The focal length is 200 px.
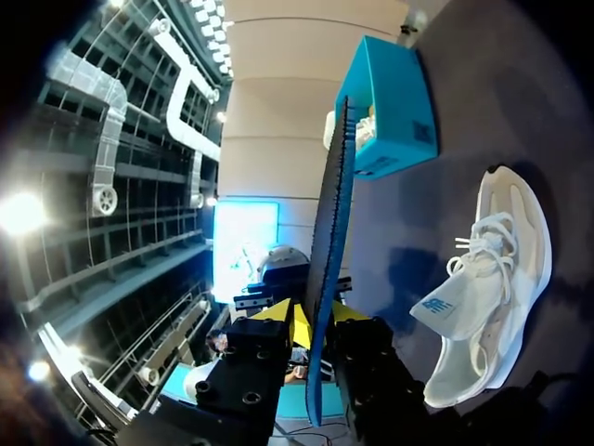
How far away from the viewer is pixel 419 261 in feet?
1.23

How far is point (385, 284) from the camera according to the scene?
0.53 metres

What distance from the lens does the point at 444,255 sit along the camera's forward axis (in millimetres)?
295

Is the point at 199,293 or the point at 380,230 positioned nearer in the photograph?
the point at 380,230

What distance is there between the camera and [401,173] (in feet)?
1.49

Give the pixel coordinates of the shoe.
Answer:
[491, 279]

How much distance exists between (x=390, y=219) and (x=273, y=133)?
5.787 ft

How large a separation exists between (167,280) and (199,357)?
367.7 cm

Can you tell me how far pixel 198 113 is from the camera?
466.4 centimetres

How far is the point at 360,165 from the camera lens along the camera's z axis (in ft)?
1.55

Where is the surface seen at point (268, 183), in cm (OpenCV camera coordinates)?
(-42.7, -46.0, 193.7)

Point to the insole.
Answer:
[329, 232]

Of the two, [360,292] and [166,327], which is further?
[166,327]

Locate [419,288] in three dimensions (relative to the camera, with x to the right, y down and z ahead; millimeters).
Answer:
(235, 129, 359)

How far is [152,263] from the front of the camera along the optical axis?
422.2 centimetres

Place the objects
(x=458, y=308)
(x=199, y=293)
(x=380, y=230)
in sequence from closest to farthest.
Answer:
(x=458, y=308) → (x=380, y=230) → (x=199, y=293)

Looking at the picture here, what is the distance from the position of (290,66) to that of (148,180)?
15.198ft

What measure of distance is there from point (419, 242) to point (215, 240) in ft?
5.93

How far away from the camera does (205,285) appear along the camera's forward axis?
6.51 m
